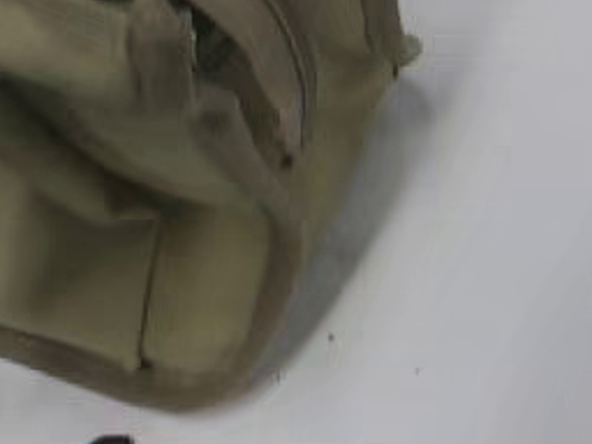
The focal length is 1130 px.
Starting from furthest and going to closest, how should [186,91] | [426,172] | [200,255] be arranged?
[426,172]
[200,255]
[186,91]

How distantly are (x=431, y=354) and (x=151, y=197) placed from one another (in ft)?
0.347

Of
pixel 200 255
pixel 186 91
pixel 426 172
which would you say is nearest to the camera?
pixel 186 91

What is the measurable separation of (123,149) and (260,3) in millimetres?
50

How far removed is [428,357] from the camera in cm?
37.2

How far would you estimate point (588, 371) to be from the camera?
36.4cm

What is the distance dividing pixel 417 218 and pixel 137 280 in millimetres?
103

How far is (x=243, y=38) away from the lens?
0.256 meters

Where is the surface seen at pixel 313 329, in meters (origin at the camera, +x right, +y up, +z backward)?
(0.006, -0.036, -0.381)

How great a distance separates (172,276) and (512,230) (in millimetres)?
121

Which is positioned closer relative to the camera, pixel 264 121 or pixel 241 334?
pixel 264 121

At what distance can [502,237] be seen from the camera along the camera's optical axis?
0.391 metres

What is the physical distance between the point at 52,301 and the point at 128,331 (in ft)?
0.078

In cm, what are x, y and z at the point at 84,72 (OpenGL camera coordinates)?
(-3.9, 2.8, -22.2)

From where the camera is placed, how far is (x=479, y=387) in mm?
365

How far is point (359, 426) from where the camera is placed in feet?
1.190

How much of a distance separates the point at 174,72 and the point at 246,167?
0.057m

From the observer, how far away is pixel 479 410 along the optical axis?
1.185 feet

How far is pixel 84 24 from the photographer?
0.219 meters

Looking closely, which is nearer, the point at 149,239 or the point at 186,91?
the point at 186,91

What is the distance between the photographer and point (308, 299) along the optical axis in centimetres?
38.6

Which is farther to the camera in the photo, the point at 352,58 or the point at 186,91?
the point at 352,58

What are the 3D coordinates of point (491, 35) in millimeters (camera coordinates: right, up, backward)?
(75, 71, -433)
